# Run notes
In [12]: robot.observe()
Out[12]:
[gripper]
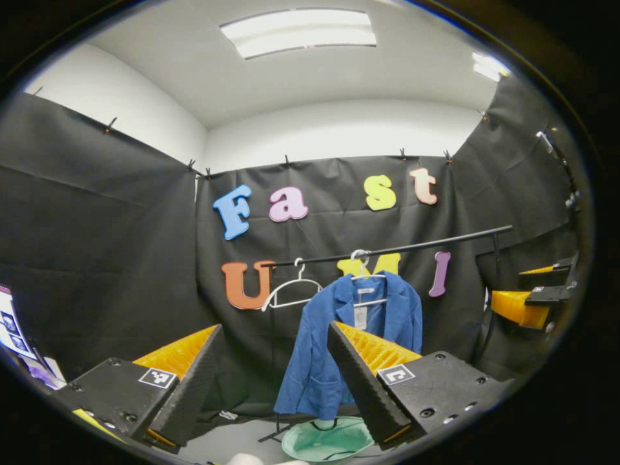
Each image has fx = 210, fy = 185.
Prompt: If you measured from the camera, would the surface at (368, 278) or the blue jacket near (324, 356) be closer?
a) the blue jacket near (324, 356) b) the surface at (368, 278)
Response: a

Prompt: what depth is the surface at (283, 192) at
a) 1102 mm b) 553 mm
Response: a

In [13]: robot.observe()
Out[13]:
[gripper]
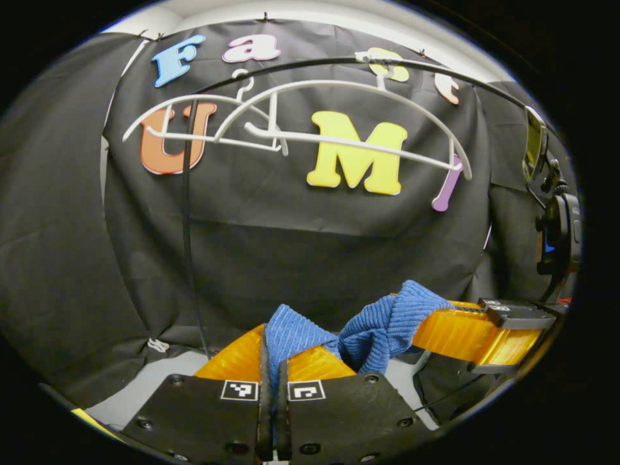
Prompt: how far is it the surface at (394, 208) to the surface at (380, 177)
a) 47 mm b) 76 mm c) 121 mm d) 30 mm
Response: c

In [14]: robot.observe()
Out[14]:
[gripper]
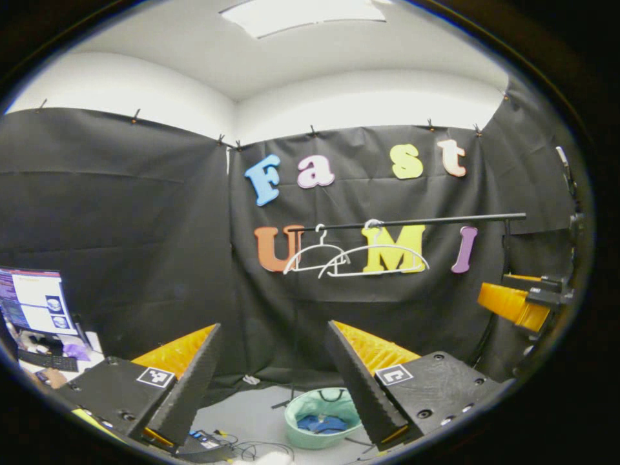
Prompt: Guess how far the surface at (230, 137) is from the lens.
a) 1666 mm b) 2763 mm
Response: a

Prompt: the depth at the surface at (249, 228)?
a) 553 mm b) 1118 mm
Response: b

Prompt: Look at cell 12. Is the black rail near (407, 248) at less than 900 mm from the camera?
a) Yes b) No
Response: a

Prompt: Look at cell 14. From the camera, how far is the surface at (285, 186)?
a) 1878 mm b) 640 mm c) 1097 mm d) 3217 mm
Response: c

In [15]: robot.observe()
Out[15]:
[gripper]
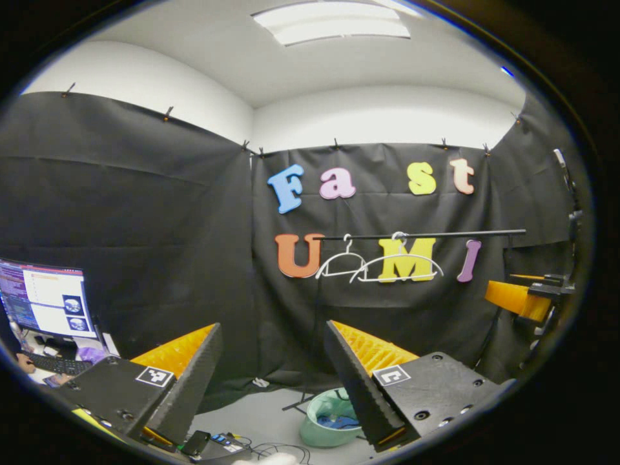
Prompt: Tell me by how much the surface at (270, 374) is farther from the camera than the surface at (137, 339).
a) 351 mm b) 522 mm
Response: b

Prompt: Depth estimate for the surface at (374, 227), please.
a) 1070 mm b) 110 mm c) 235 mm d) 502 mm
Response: a

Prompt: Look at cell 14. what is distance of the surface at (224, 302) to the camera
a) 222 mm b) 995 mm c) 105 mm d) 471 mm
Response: b

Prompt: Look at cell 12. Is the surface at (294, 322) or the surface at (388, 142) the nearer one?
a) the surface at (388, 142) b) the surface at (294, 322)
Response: b

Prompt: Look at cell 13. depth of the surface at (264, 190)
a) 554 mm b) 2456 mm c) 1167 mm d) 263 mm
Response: a

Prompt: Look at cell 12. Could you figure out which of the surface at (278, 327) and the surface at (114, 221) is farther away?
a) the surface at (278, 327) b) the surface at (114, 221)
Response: a

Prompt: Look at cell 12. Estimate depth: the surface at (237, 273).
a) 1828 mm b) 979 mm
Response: b

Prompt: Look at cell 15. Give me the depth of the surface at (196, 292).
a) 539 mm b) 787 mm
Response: b

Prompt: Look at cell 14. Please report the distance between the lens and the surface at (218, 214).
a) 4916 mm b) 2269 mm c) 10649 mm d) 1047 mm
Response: d

